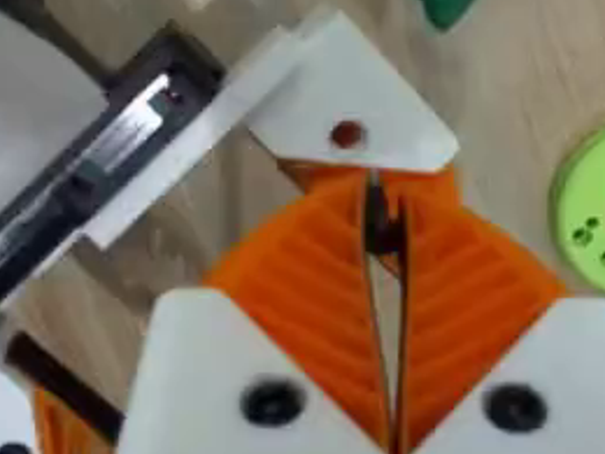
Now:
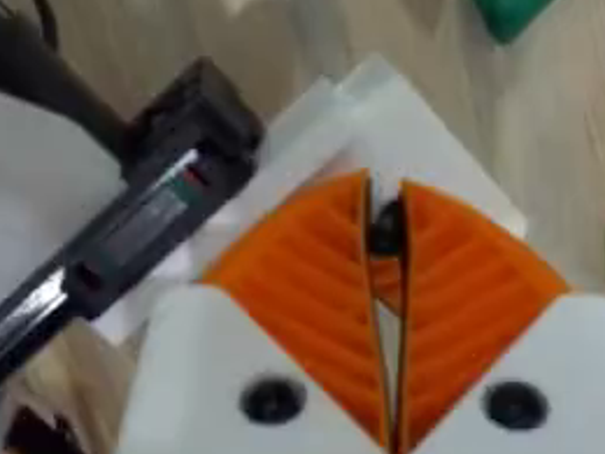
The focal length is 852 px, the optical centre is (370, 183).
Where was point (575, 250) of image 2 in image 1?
[520, 217]
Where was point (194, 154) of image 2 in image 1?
[166, 78]
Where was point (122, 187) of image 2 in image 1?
[104, 105]
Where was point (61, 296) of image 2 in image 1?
[57, 206]
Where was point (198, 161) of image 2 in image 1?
[170, 86]
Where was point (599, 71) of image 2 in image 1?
[530, 54]
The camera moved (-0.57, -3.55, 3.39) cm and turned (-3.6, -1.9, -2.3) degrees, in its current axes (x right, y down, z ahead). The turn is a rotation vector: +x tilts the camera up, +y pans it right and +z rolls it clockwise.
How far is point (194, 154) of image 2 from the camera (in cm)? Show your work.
Same point in image 1: (166, 78)
Lens distortion: small
Corrected for the turn = (166, 78) rotated by (3.6, 1.9, 2.3) degrees = (199, 17)
Disparity in y = 17 - 154 = -137 px
Pixels from centre = 17 - 183 = -166 px
Depth = (focal length × move down - pixels from centre × move ahead) / disparity = (852 × (-3.55) - (-166) × 3.39) / (-137) = (-3024.6 - (-562.74)) / (-137) = -2461.86 / (-137) = 18.0 cm
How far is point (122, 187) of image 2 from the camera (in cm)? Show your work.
Same point in image 1: (104, 105)
Lens distortion: small
Corrected for the turn = (104, 105) rotated by (3.6, 1.9, 2.3) degrees = (137, 42)
Disparity in y = 42 - 187 = -145 px
Pixels from centre = 42 - 183 = -141 px
Depth = (focal length × move down - pixels from centre × move ahead) / disparity = (852 × (-3.55) - (-141) × 3.39) / (-145) = (-3024.6 - (-477.99)) / (-145) = -2546.61 / (-145) = 17.6 cm
